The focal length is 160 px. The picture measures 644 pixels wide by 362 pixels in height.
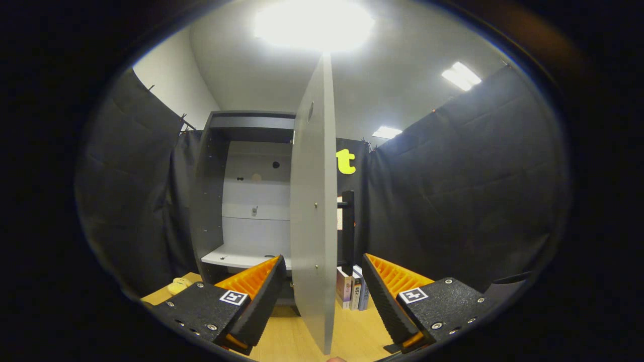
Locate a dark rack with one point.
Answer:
(347, 226)

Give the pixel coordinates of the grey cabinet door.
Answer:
(315,211)

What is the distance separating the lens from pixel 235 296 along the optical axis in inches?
2.27

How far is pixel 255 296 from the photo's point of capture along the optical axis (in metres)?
0.07

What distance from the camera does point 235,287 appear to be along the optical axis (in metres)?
0.07

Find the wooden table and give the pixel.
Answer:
[352,337]

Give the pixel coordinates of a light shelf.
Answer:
[237,257]
